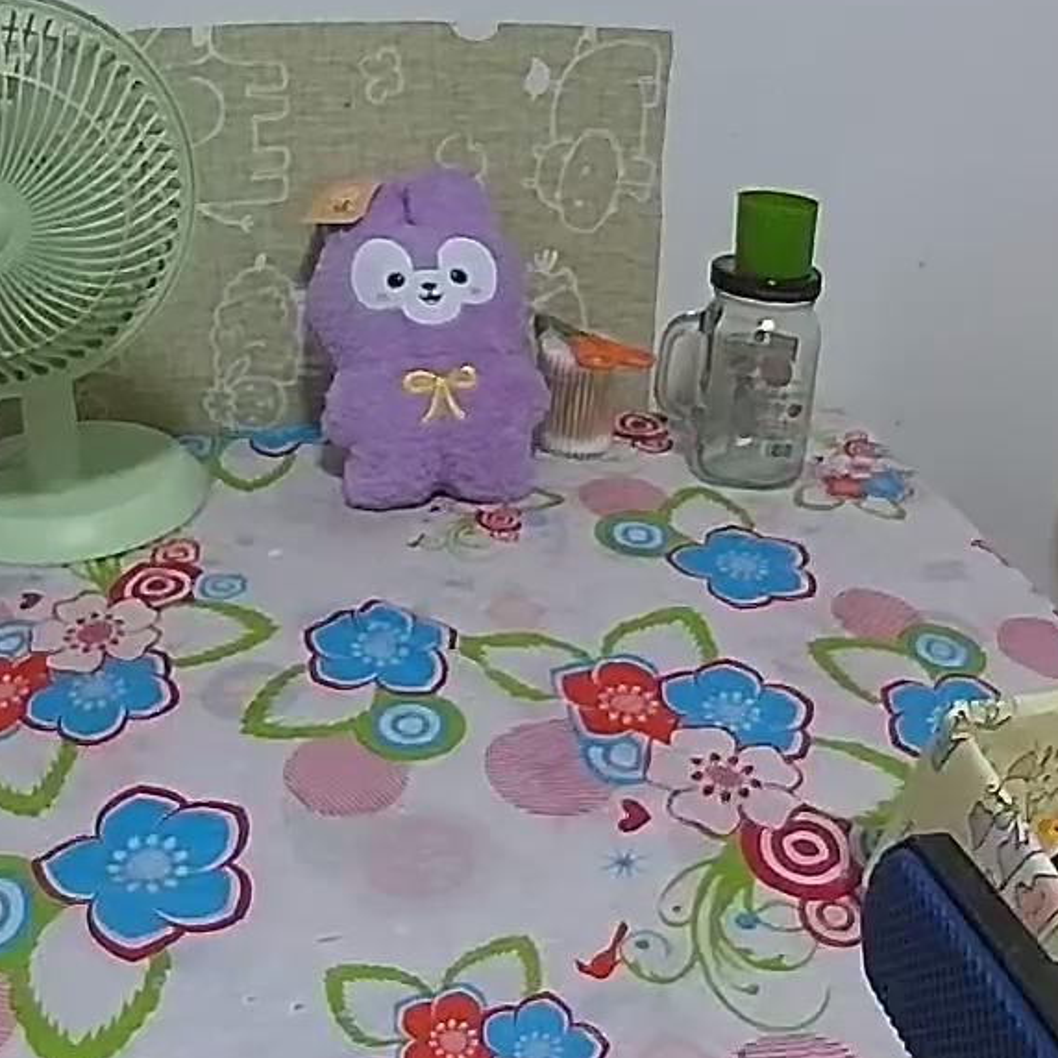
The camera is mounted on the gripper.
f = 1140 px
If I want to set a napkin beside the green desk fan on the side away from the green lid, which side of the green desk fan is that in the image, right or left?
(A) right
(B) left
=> B
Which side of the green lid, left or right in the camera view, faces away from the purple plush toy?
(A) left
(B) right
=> B
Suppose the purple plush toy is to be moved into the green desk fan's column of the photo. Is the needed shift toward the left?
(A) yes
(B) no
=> A
